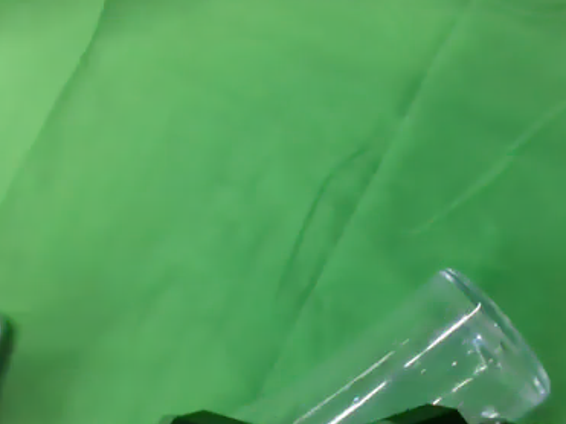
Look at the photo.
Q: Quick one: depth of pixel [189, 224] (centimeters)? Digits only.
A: 38.1
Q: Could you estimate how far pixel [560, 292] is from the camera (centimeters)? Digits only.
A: 34.1
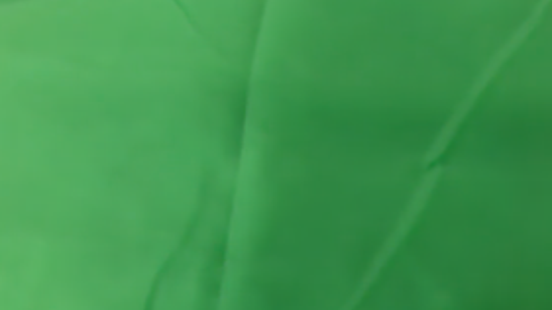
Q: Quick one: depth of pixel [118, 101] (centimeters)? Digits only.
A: 27.1
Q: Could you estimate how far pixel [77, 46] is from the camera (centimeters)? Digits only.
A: 27.1
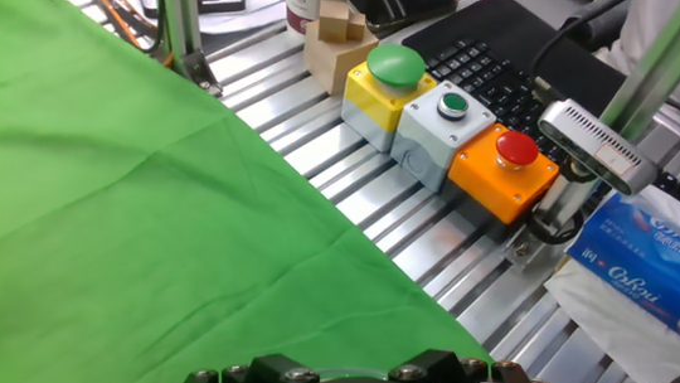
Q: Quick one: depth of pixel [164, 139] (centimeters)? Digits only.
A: 57.9
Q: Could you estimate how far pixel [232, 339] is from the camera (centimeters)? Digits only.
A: 46.3
